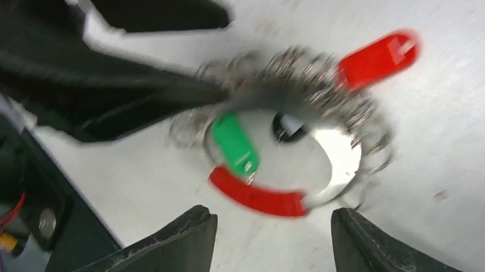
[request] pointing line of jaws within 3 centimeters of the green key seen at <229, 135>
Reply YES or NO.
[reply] NO
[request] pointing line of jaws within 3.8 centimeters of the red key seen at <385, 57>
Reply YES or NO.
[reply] NO
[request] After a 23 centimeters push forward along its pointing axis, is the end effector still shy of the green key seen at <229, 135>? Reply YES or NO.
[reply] NO
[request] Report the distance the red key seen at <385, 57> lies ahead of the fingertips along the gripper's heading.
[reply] 9.7 centimeters
